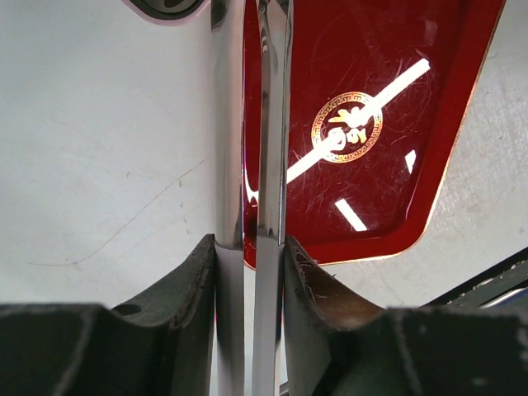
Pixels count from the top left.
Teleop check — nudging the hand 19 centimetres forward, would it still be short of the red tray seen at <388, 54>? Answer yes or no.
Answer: no
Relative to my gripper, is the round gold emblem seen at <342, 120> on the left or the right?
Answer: Confirmed: right.
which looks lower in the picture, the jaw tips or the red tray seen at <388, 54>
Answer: The jaw tips are lower in the picture.
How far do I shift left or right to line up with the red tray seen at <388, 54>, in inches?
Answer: Something like 3.7 inches to the right.
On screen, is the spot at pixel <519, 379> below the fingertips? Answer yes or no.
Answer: Yes.
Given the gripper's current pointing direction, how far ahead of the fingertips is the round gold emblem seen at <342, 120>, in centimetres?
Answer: 12.9 centimetres along the approach axis.
